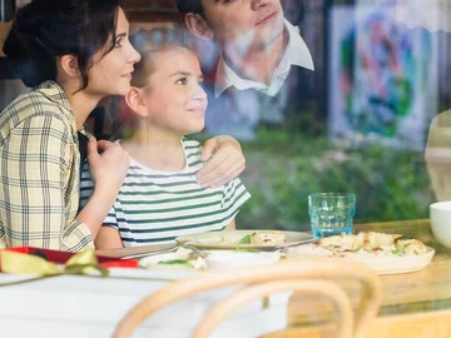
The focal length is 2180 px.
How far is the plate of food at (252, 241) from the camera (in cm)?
449.1
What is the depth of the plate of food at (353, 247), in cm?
433.6
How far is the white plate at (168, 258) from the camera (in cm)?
409.3
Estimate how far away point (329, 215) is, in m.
4.642
